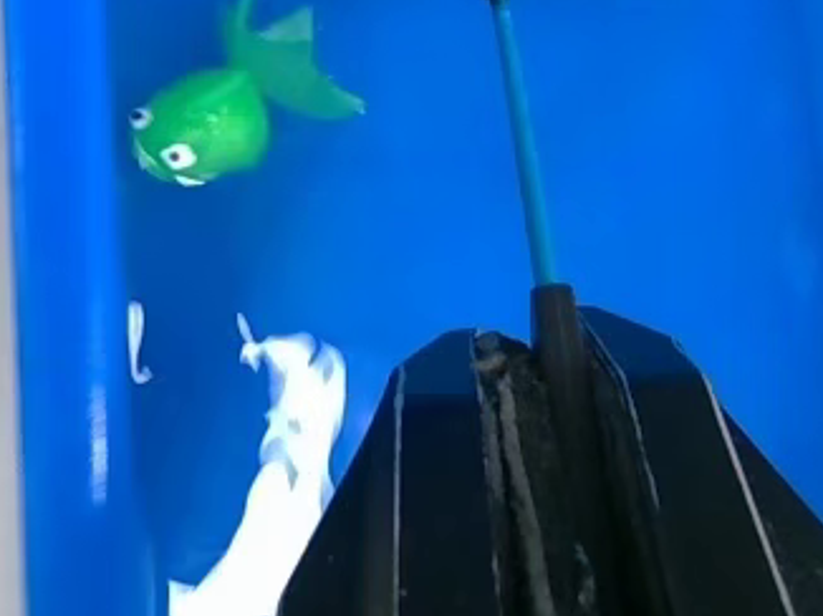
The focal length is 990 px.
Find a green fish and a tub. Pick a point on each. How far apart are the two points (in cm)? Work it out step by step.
Green fish: at (223, 119), depth ~ 15.6 cm
Tub: at (69, 427), depth ~ 10.7 cm
Gap in the image plane ~ 4.1 cm
Depth gap = 15.6 - 10.7 = 4.9 cm
Total distance = sqrt(gap in the image plane**2 + depth gap**2) = sqrt(4.1**2 + 4.9**2) = 6.4 cm
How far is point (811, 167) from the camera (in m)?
0.21
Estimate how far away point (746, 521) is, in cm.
6.4
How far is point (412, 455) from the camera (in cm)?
6.8
